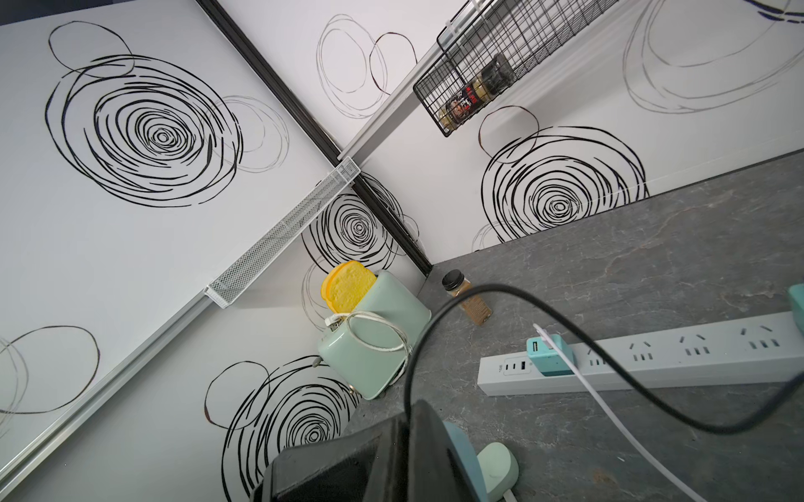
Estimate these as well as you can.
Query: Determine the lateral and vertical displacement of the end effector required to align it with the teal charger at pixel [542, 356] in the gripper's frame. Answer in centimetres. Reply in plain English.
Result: It's 18.1 centimetres to the right and 18.3 centimetres down.
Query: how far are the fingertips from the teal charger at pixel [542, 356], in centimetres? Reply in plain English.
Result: 32.7 centimetres, roughly.
